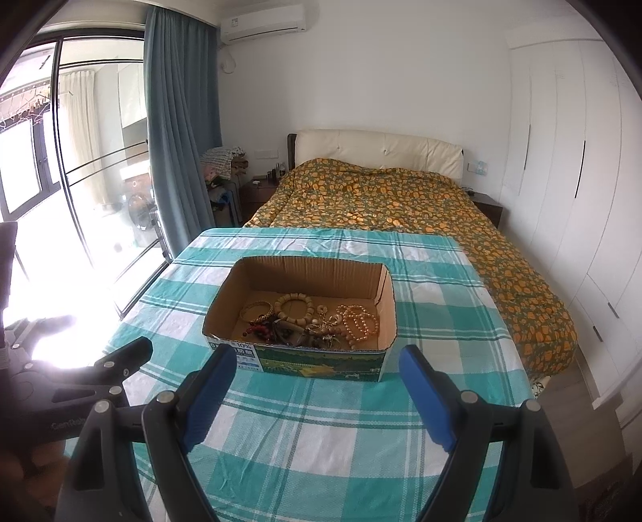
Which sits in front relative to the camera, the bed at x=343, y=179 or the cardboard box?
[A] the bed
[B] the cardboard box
[B]
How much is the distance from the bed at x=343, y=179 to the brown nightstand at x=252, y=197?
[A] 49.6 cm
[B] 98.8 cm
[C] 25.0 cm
[B]
